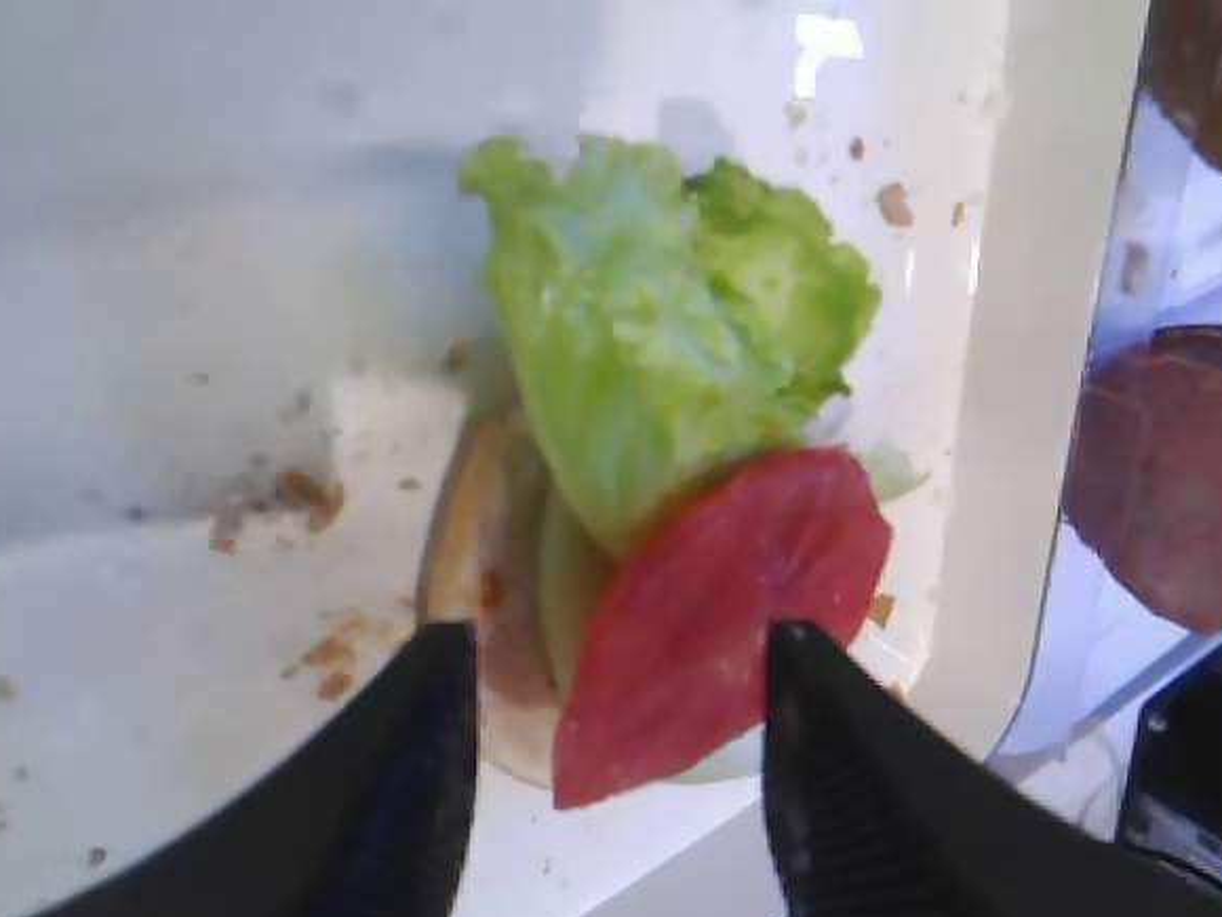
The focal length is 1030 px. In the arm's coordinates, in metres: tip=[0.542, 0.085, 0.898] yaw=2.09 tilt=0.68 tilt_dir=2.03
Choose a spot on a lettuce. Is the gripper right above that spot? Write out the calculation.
Lettuce: pixel (685, 317)
Going straight down, the gripper lands at: (389, 524)
Gap right in the image: about 0.021 m
Gap up in the image: about 0.039 m
Image right, in the arm's axes = (cos(yaw), sin(yaw)) = (cos(2.09), sin(2.09)) = (-0.496, 0.868)
Image up, in the arm's axes = (-sin(yaw), cos(yaw)) = (-0.868, -0.496)
Move = gap right * image right + gap up * image up = 0.021 * (-0.496, 0.868) + 0.039 * (-0.868, -0.496) = (-0.044, -0.001) m
Goal = tip + move = (0.542, 0.085) + (-0.044, -0.001) = (0.498, 0.084) m
Length of the move = sqrt((-0.044)^2 + (-0.001)^2) = 0.044 m
Lined up (within 0.02 m)? 0.044 >= 0.02, so no
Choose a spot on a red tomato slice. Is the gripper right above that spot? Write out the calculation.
Red tomato slice: pixel (784, 542)
Going straight down, the gripper lands at: (389, 524)
Gap right in the image: about 0.049 m
Gap up in the image: about -0.005 m
Image right, in the arm's axes = (cos(yaw), sin(yaw)) = (cos(2.09), sin(2.09)) = (-0.496, 0.868)
Image up, in the arm's axes = (-sin(yaw), cos(yaw)) = (-0.868, -0.496)
Move = gap right * image right + gap up * image up = 0.049 * (-0.496, 0.868) + (-0.005) * (-0.868, -0.496) = (-0.020, 0.045) m
Goal = tip + move = (0.542, 0.085) + (-0.020, 0.045) = (0.522, 0.130) m
Length of the move = sqrt((-0.020)^2 + 0.045^2) = 0.049 m
Lined up (within 0.02 m)? 0.049 >= 0.02, so no
